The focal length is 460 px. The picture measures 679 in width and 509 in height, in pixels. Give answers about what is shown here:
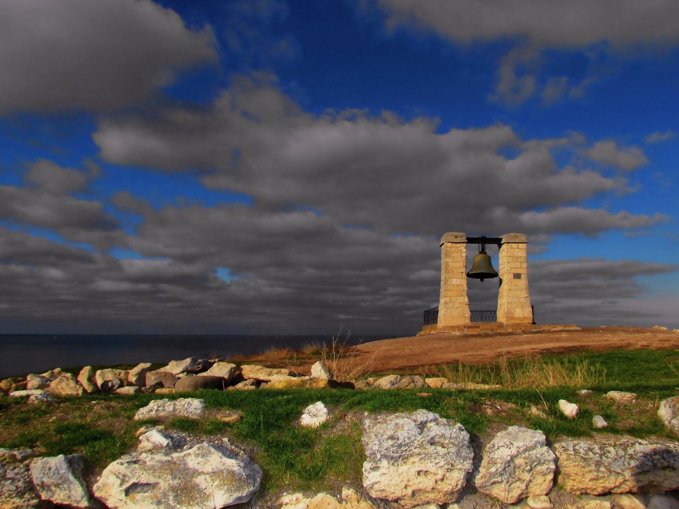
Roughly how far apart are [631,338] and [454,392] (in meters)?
12.2

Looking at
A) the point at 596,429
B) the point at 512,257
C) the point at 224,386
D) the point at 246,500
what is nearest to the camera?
the point at 246,500

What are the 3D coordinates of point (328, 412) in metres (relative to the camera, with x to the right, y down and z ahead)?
(-0.17, 2.43, 7.13)

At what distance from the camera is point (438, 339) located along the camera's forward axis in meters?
20.8

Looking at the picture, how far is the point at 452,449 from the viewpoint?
624cm

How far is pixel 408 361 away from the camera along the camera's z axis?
15704mm

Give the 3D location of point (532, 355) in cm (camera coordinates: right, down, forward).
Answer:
(621, 327, 1494)

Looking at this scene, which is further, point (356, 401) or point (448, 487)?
point (356, 401)

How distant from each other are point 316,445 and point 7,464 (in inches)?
154

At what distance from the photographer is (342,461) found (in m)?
6.24

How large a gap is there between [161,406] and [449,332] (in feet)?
58.6

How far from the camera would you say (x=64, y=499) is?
5.57m

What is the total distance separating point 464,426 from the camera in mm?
6710

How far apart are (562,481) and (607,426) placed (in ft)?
4.23

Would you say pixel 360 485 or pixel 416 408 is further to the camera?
pixel 416 408

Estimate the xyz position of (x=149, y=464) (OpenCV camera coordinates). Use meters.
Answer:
(-2.45, 2.71, 5.95)

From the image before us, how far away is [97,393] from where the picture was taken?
10097 mm

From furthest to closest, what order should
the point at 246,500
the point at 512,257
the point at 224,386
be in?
the point at 512,257
the point at 224,386
the point at 246,500

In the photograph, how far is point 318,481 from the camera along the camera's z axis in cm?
595

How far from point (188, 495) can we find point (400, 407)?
3193 millimetres

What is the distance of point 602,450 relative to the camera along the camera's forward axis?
6.43 meters

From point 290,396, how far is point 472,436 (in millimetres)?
3001

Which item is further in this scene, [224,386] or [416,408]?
[224,386]
